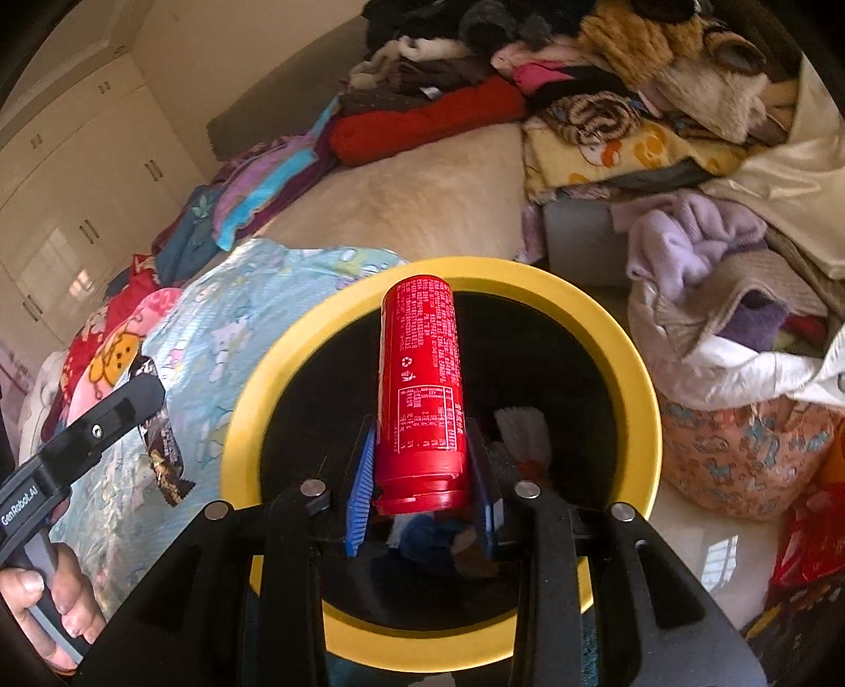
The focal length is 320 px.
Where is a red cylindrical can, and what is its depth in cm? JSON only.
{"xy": [421, 442], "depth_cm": 9.6}
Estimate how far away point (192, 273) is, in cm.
81.3
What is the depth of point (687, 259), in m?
0.299
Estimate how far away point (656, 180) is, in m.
0.483
